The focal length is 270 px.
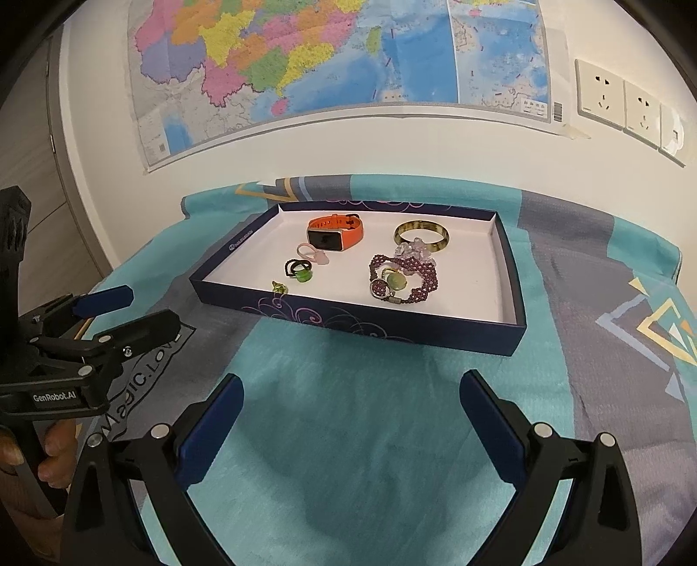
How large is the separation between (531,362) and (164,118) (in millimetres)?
787

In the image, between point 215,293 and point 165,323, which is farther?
point 215,293

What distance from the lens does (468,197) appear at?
1.061 ft

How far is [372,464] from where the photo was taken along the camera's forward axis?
0.413ft

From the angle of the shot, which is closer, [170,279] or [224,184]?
[170,279]

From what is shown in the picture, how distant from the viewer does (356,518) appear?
10.2 cm

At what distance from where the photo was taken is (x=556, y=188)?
0.273 meters

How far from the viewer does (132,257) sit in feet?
1.287

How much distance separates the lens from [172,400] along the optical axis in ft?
0.542

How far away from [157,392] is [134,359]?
63mm

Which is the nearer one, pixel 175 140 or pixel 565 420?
pixel 565 420

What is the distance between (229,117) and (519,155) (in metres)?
0.494

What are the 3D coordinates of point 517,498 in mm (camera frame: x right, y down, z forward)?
(39, 46, 40)

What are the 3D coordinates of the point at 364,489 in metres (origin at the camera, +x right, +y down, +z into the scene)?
(0.008, 0.099, 0.115)

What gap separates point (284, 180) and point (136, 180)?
61.0 cm

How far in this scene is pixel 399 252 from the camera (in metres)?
0.248

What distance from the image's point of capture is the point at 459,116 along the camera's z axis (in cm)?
27.4
